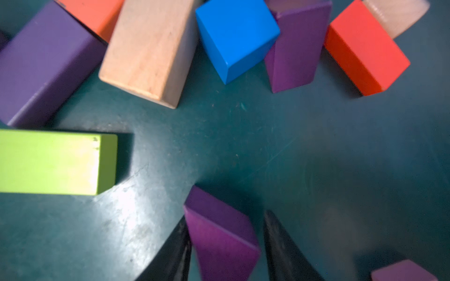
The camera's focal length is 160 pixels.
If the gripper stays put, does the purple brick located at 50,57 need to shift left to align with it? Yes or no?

no

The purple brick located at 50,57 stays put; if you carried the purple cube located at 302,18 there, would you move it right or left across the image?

left

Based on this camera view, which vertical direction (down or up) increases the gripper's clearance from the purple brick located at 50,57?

down

